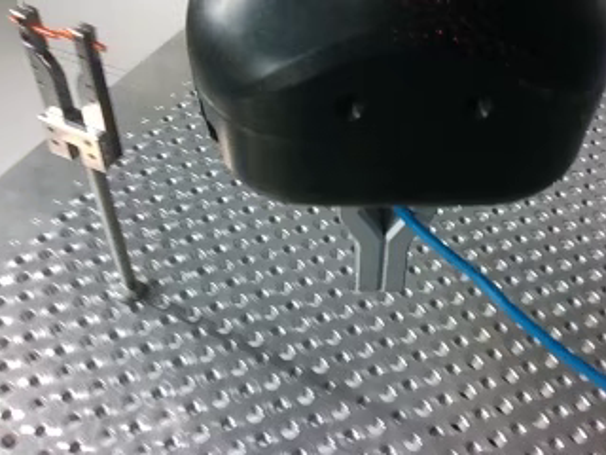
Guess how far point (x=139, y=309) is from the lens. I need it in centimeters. around 34.2 cm
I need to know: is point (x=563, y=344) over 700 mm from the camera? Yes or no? no
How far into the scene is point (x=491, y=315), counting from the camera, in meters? around 0.349 m
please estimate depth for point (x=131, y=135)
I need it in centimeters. around 44.9 cm
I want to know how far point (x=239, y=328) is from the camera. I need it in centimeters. around 33.4 cm
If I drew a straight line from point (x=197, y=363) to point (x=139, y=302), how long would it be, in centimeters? around 5.5 cm
